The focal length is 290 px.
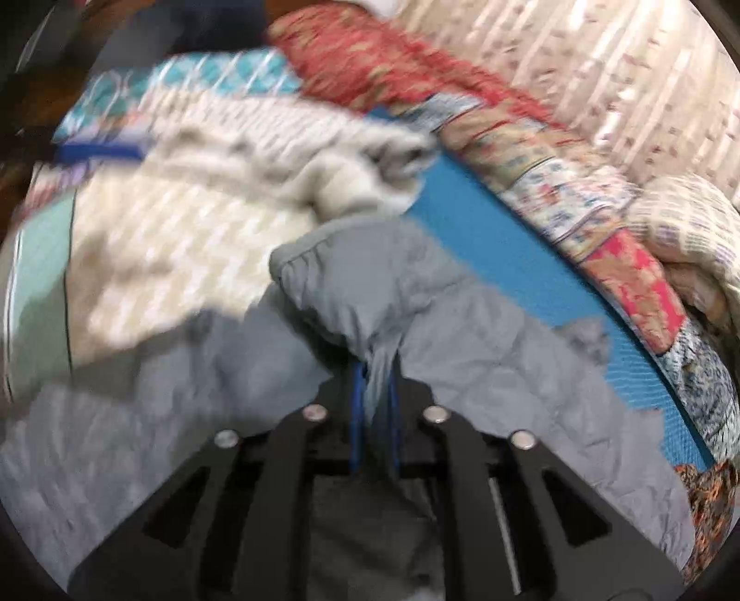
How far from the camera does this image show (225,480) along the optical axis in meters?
0.05

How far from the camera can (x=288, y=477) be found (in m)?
0.06

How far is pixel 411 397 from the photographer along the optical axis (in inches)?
3.57

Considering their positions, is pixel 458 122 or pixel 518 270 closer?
pixel 518 270

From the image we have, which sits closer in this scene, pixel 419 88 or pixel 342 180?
pixel 342 180

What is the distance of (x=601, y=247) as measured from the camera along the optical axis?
1.285 feet

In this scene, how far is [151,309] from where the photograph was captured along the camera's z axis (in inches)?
7.93

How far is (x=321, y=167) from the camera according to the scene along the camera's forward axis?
24.8 cm

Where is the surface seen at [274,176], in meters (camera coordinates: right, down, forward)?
(-0.104, -0.123, 0.269)

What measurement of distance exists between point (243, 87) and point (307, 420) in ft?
2.72

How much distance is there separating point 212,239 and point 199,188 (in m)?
0.11

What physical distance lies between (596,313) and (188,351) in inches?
21.77

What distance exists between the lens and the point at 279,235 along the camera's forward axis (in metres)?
0.30

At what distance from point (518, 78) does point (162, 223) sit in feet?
4.06

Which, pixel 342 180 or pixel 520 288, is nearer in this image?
pixel 342 180

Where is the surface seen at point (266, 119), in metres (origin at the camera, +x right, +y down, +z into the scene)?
(-0.129, -0.211, 0.279)

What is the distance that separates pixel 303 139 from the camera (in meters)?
0.26
